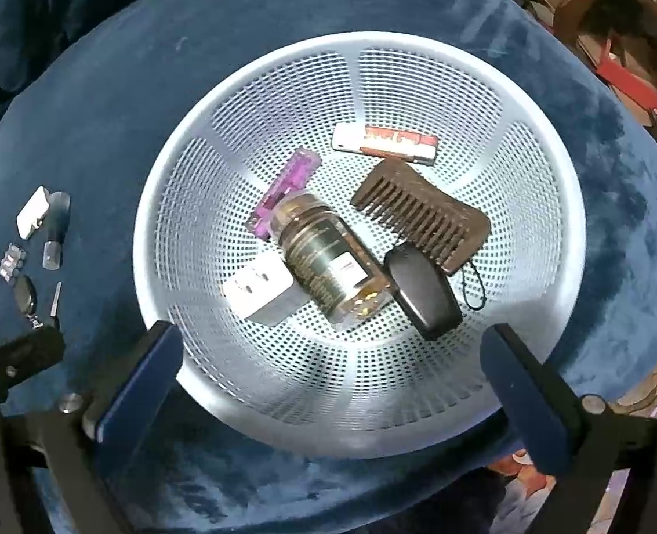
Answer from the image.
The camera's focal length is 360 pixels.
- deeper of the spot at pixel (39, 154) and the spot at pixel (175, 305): the spot at pixel (39, 154)
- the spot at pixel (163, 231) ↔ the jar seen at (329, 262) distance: 111 millimeters
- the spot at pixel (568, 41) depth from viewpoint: 742 millimeters
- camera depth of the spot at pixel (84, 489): 46 millimeters
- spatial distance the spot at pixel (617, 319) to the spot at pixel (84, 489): 296 millimeters
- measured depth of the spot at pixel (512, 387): 87 millimeters
